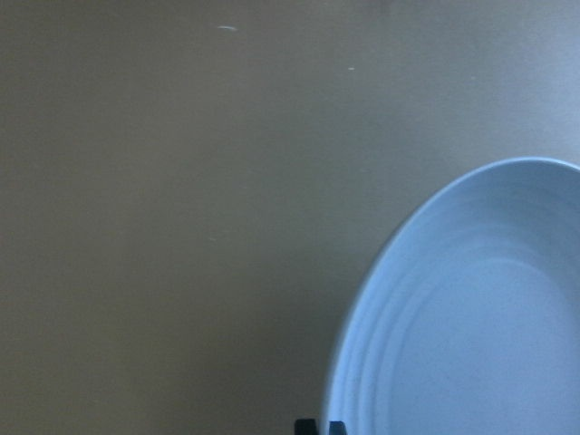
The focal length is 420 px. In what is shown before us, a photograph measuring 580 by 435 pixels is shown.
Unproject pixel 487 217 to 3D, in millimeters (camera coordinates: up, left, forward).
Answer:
(1, -92, 198)

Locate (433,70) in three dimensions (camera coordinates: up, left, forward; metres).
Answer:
(0.096, -0.092, 0.271)

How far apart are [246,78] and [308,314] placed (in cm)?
13.4

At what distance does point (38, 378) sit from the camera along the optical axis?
19.0cm

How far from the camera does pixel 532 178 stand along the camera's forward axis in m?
0.199

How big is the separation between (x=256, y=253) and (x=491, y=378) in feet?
0.427

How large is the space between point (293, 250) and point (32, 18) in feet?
0.553

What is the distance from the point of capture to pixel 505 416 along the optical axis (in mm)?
202

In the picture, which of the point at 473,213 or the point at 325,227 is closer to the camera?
the point at 473,213

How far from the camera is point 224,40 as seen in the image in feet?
0.735

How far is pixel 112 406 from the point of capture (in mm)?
200

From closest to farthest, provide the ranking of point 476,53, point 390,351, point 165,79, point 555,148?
1. point 390,351
2. point 165,79
3. point 476,53
4. point 555,148

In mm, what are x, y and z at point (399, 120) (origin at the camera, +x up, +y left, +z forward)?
(62, -67, 261)

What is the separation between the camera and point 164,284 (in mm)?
210

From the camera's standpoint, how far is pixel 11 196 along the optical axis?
0.189 metres

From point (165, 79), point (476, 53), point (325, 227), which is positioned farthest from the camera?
point (476, 53)

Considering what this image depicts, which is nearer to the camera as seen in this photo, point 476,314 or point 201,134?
point 476,314

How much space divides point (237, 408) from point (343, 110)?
0.176 meters

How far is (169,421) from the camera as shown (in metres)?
0.209

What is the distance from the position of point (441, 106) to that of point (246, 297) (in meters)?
0.173

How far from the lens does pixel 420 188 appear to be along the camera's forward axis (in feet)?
0.868

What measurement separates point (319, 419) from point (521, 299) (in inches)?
4.88

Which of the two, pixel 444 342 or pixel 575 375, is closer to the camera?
pixel 444 342
